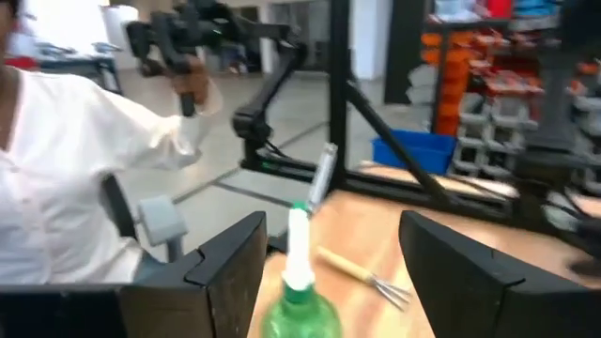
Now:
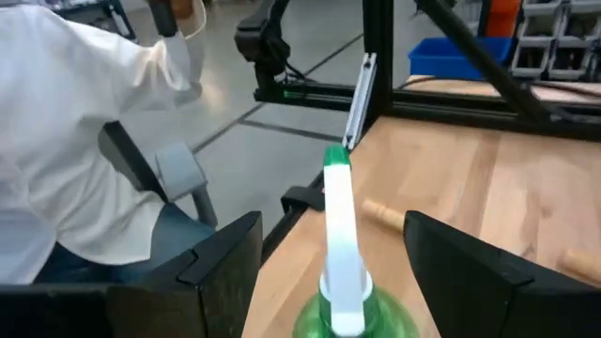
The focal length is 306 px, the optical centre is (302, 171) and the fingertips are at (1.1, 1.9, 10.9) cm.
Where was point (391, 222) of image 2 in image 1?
[337, 264]
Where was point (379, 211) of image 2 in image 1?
[329, 255]
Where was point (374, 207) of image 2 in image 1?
[326, 253]
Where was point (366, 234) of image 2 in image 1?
[319, 269]
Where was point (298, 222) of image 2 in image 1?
[270, 261]
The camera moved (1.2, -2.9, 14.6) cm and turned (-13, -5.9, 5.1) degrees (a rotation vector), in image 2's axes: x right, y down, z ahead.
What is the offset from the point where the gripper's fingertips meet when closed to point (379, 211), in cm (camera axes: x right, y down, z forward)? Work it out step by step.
Same point in image 1: (329, 255)
Lens distortion: small
Corrected for the turn = (329, 255) rotated by (13, 5.9, -5.1) degrees = (364, 180)
Disparity in y = 180 − 211 = -31 px
Pixels from centre = 180 − 171 = 9 px
Depth = (focal length × move down − pixels from centre × move ahead) ÷ disparity = (306 × (-2.9) − 9 × 14.6) ÷ (-31) = (-887.4 − 131.4) ÷ (-31) = -1018.8 ÷ (-31) = 32.9 cm
Right of the camera ≈ 8.4 cm
Down from the camera ≈ 4.4 cm
Offset = (right, down, depth) − fingertips = (8.4, 4.4, 32.9) − (1.1, 1.9, 10.9) = (7.3, 2.5, 22.0) cm
Would the fingertips close on that exact spot? no
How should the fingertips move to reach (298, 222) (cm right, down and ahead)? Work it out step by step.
Same point in image 1: (270, 261)
Lens distortion: small
Corrected for the turn = (270, 261) rotated by (13, 5.9, -5.1) degrees = (307, 190)
Disparity in y = 190 − 222 = -32 px
Pixels from centre = 190 − 171 = 19 px
Depth = (focal length × move down − pixels from centre × move ahead) ÷ disparity = (306 × (-2.9) − 19 × 14.6) ÷ (-32) = (-887.4 − 277.4) ÷ (-32) = -1164.8 ÷ (-32) = 36.4 cm
Right of the camera = (x − centre x) × depth ÷ focal length = (298 − 302) × 36.4 ÷ 306 = -0.5 cm
Down from the camera = (y − centre y) × depth ÷ focal length = (222 − 171) × 36.4 ÷ 306 = 6.1 cm
Offset = (right, down, depth) − fingertips = (-0.5, 6.1, 36.4) − (1.1, 1.9, 10.9) = (-1.6, 4.2, 25.5) cm
Would the fingertips close on that exact spot? no
